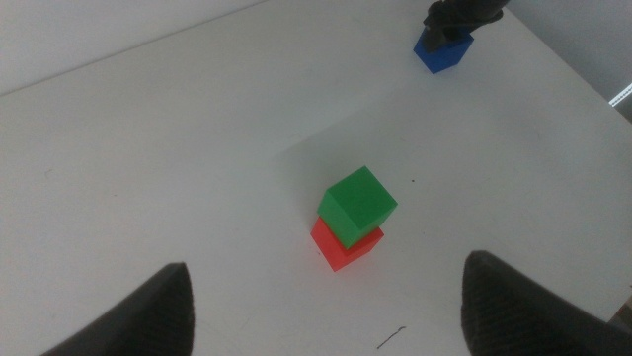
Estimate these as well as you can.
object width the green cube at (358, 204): 6.4 cm
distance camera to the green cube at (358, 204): 39.2 cm
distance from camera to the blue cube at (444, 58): 63.4 cm
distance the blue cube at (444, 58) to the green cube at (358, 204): 34.0 cm
